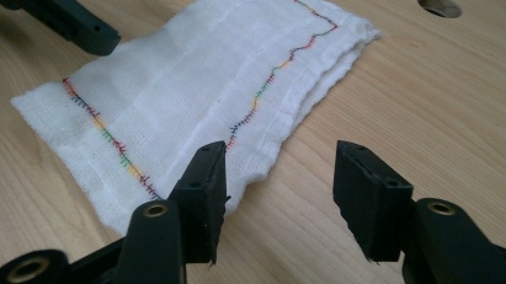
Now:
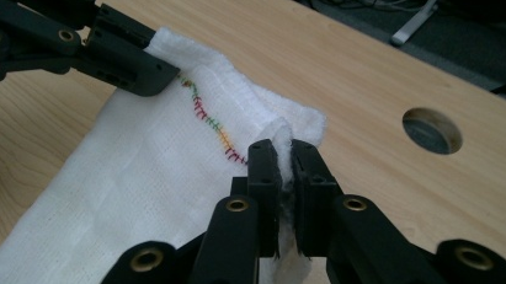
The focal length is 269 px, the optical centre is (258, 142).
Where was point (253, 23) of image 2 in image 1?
out of view
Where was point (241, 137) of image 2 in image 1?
out of view
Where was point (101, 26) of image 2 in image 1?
moved
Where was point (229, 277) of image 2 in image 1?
on the gripper
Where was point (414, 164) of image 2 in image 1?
[424, 19]
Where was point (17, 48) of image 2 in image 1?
moved
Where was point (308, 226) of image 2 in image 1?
on the gripper
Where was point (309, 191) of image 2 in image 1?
on the gripper
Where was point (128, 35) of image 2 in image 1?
moved
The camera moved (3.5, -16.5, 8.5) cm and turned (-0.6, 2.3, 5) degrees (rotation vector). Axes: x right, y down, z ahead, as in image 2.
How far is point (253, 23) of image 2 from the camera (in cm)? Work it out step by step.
Same point in image 1: out of view, so can't triangulate
Depth by eye ≈ 29.0 cm
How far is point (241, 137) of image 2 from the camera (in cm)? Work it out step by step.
Same point in image 1: out of view, so can't triangulate
Depth by eye ≈ 11.8 cm
